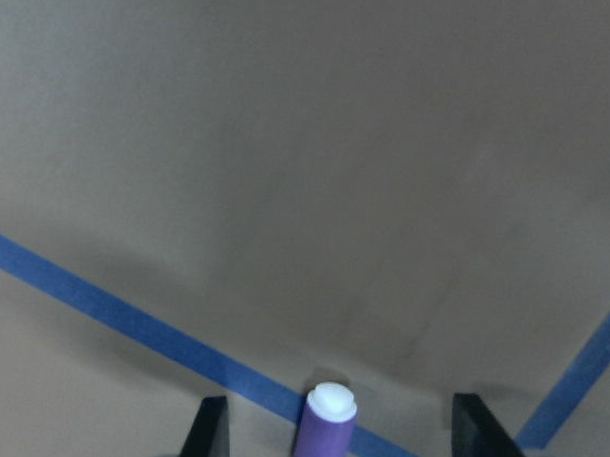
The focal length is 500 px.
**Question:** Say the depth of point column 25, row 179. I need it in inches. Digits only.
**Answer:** 5.8

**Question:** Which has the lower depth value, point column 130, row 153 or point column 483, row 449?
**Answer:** point column 483, row 449

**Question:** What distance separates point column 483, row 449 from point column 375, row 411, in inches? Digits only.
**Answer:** 1.6

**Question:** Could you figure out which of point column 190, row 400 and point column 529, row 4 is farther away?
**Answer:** point column 190, row 400

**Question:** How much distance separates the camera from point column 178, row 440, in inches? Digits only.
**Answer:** 6.4

